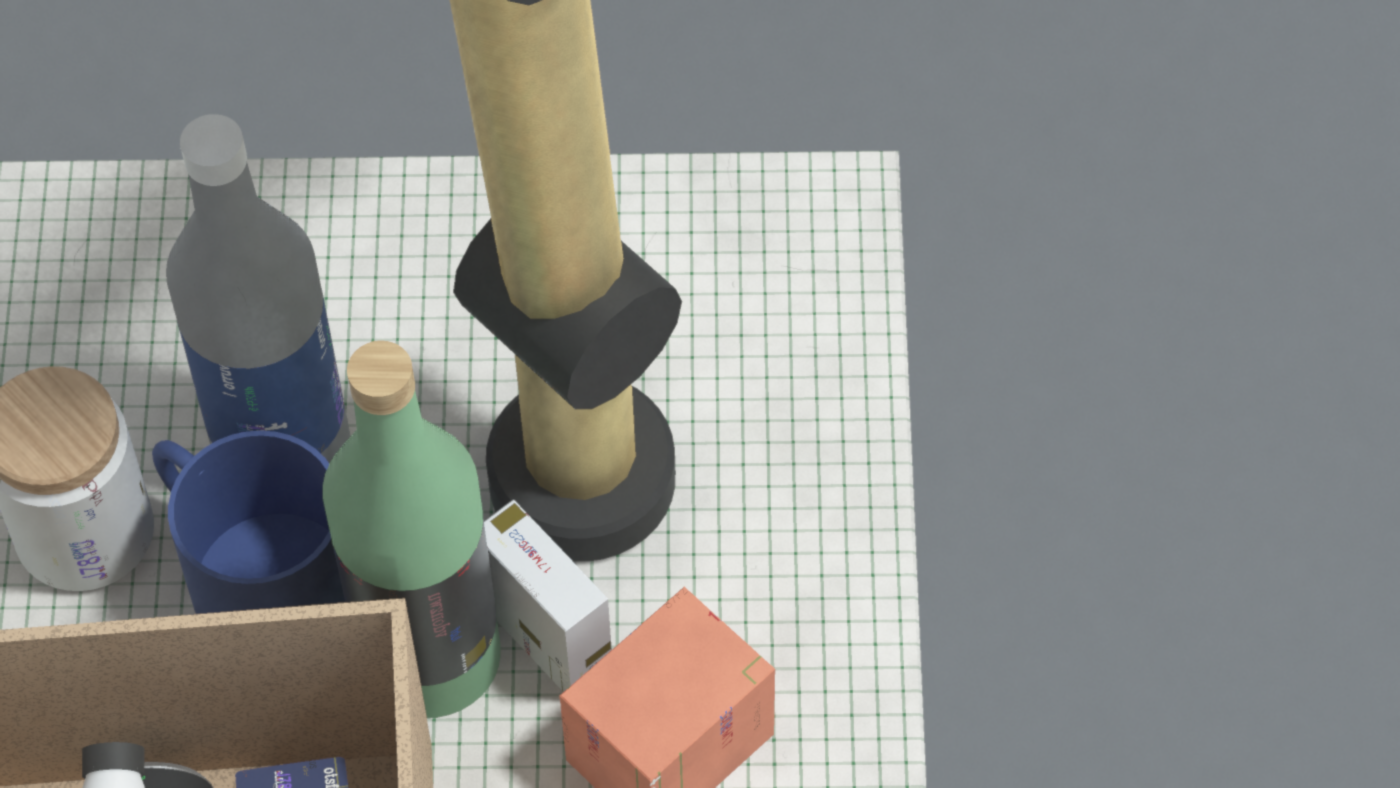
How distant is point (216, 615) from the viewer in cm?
169.9

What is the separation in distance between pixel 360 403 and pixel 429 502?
0.083 metres

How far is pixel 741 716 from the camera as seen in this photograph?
1789 mm

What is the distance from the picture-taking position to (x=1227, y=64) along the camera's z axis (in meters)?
3.173

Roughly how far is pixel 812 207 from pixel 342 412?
1.005ft

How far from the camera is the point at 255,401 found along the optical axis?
1820mm

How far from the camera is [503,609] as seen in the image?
73.18 inches

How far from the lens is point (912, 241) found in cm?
308.2

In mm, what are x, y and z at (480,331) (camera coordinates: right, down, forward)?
(-124, -35, 1976)

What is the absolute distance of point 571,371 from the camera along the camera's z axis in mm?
1716

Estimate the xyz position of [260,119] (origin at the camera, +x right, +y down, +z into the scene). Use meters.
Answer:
(-0.395, -0.247, 3.154)

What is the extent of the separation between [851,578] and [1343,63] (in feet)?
4.686

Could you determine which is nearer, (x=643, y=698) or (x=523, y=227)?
(x=523, y=227)

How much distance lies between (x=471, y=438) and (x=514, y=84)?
0.441 m

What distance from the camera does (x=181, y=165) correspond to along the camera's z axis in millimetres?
2034

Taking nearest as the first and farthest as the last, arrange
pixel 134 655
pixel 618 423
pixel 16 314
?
pixel 134 655 → pixel 618 423 → pixel 16 314

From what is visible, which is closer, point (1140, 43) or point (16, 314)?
point (16, 314)

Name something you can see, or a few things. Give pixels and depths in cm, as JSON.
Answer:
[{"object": "bottle", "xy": [414, 529], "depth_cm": 168.7}, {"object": "mug", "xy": [250, 522], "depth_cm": 191.2}]
